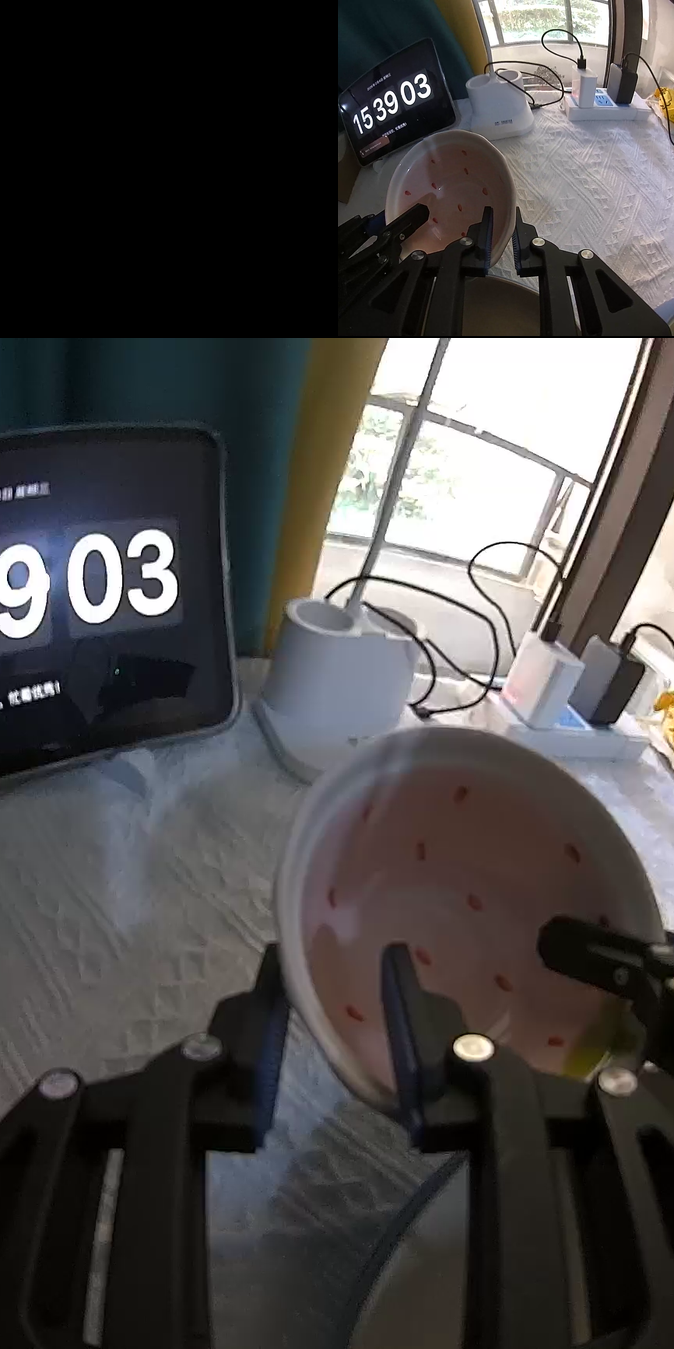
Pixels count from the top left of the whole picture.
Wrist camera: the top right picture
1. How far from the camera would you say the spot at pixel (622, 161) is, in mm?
183 millimetres
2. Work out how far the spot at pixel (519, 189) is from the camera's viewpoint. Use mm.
189 millimetres
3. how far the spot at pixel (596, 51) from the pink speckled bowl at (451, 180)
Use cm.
200.1 centimetres
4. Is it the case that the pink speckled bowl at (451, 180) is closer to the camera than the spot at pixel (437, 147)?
No
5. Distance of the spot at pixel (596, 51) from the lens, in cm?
119.1 centimetres
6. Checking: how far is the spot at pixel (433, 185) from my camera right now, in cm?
15.1 centimetres
